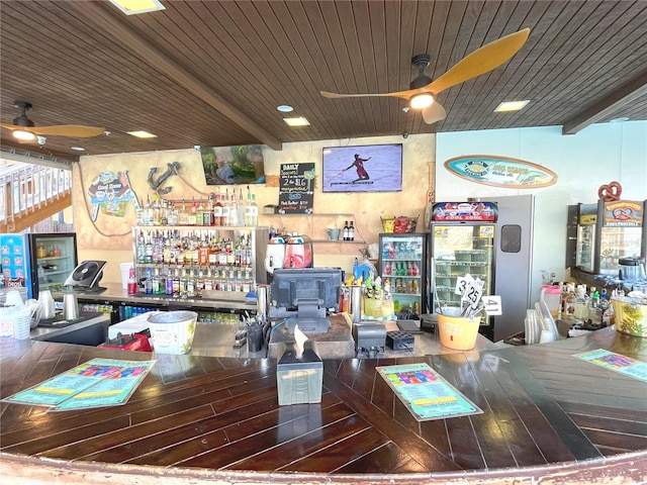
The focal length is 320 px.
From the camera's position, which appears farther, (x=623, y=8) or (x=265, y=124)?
(x=265, y=124)

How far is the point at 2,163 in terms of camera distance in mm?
7527

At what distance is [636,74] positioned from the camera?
119 inches

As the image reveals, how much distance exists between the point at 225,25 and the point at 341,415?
102 inches

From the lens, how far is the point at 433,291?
4.53m

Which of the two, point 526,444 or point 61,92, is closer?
point 526,444

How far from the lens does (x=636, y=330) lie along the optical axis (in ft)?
5.83

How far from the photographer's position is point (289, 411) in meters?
1.05

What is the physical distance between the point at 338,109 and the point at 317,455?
3740mm

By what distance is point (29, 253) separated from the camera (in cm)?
465

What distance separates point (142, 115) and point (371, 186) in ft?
11.1

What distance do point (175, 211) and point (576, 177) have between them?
19.3 ft

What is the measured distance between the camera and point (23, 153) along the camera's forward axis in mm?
5660

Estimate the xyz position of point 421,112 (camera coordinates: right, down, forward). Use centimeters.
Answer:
(122, -163, 400)

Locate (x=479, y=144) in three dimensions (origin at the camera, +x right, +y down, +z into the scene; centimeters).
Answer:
(238, -148, 486)

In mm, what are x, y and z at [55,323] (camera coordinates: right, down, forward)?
(-1805, 547, 2148)

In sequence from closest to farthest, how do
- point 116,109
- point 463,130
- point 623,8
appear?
point 623,8 → point 116,109 → point 463,130

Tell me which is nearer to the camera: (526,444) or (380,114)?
(526,444)

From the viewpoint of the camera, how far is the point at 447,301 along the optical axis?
191 inches

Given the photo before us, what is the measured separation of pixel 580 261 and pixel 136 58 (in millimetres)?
5659

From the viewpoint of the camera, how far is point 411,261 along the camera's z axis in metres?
4.86

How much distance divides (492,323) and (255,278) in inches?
136

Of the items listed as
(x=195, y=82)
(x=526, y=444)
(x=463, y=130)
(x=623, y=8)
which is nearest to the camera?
(x=526, y=444)
